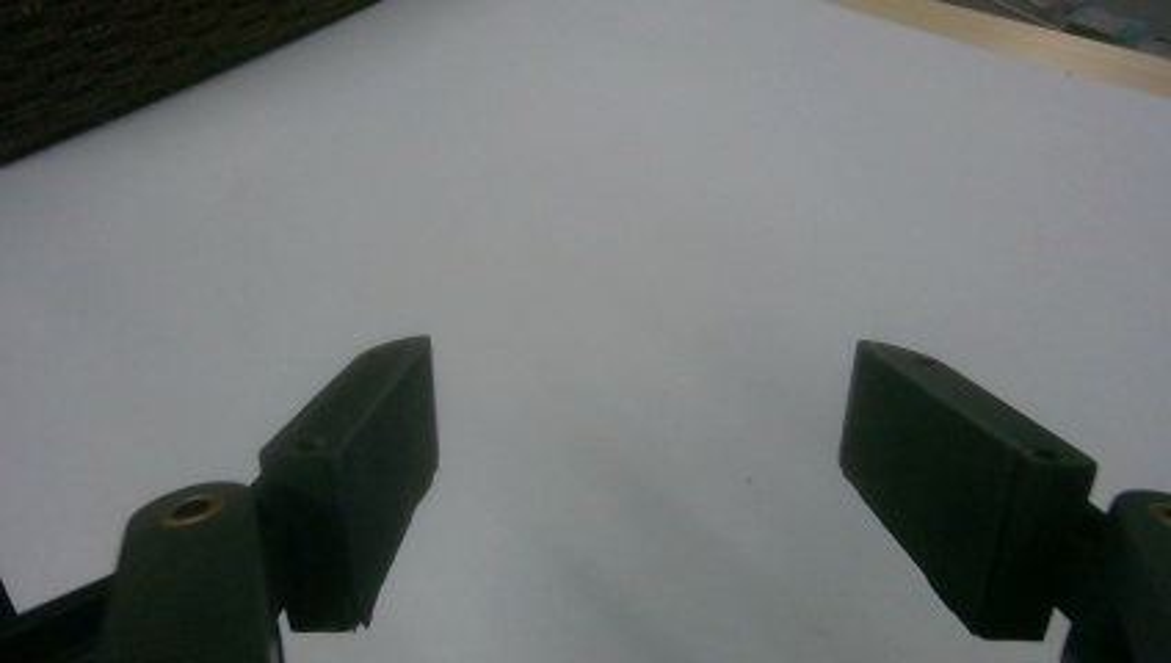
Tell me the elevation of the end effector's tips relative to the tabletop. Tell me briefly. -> The tips are 4 inches up.
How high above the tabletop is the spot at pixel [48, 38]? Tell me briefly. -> It's 2 inches up.
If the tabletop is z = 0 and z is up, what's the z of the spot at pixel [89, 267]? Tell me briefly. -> It's 0 inches up.
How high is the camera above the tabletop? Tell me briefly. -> The camera is at 7 inches.
